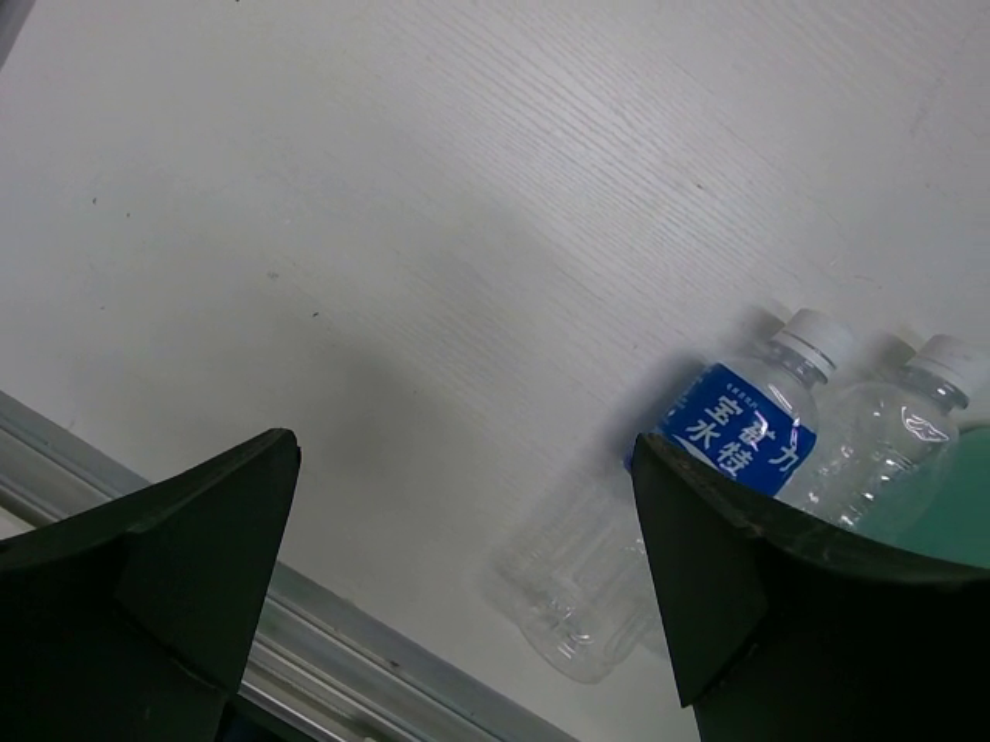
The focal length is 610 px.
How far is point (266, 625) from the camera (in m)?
0.352
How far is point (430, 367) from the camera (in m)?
0.315
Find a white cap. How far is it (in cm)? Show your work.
Pixel: (947, 356)
Edges: (944, 378), (963, 342)
Size in the image = sqrt((963 - 944)^2 + (378 - 342)^2) = 41 px
Physical size ≈ 1.8 cm
Distance from the camera = focal length * physical size / size in the image = 610 * 1.8 / 41 = 26.8 cm
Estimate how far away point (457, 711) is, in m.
0.364
